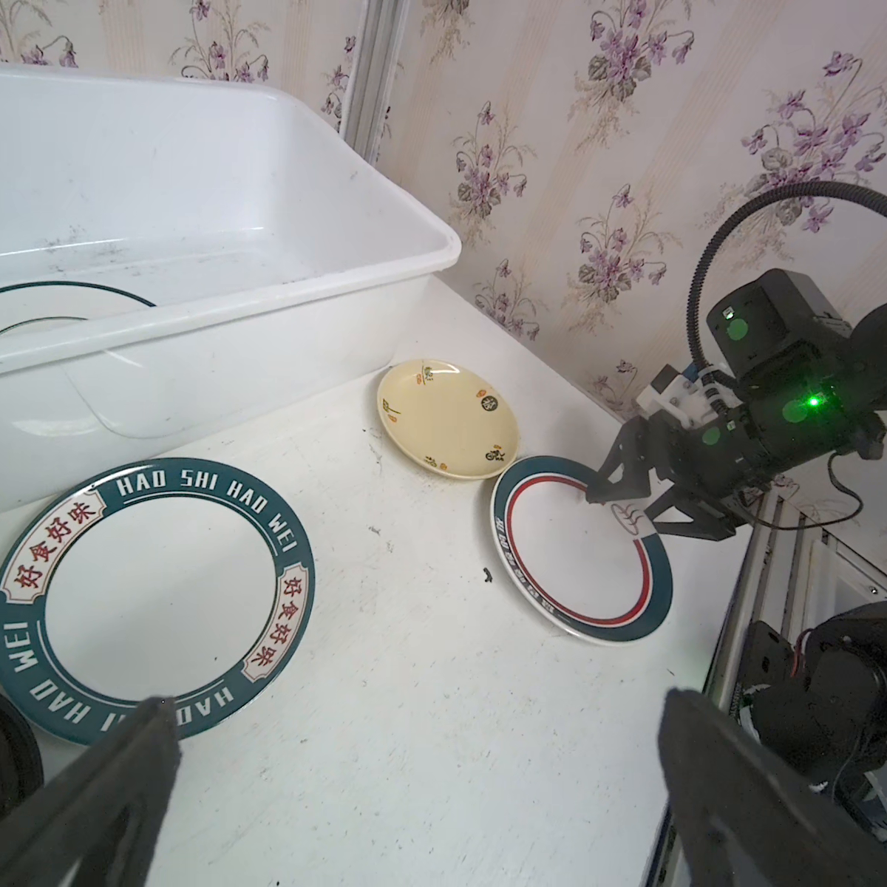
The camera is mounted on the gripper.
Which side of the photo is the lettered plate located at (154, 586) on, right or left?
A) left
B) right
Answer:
A
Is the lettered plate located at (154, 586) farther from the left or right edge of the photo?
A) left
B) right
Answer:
B
